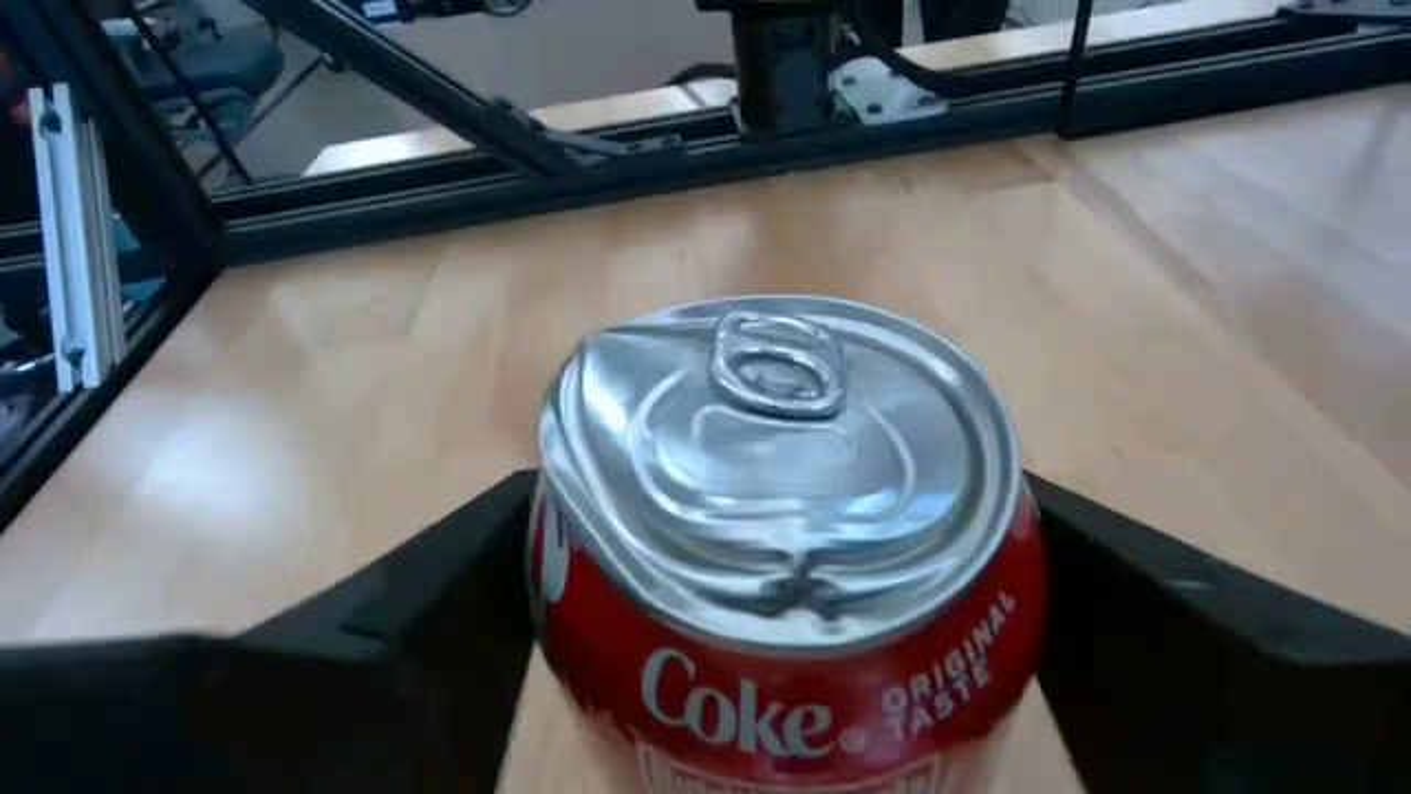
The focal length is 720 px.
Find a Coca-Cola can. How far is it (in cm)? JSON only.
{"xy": [785, 548], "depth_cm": 7.2}
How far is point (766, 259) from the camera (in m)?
0.350
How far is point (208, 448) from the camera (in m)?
0.297
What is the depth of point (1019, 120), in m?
0.418
